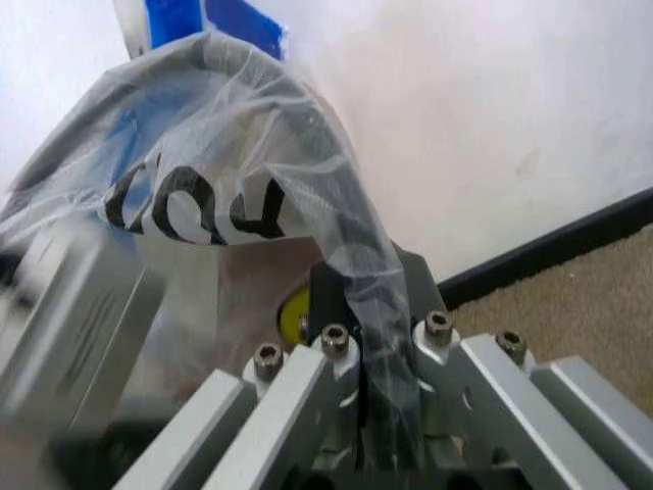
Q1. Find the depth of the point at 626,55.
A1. Roughly 38.6 centimeters.

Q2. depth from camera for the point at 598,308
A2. About 45.9 centimeters.

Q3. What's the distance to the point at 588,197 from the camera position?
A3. It's about 47.3 centimeters away.

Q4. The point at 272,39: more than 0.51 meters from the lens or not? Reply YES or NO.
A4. NO

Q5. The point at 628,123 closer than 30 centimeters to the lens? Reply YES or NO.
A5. NO

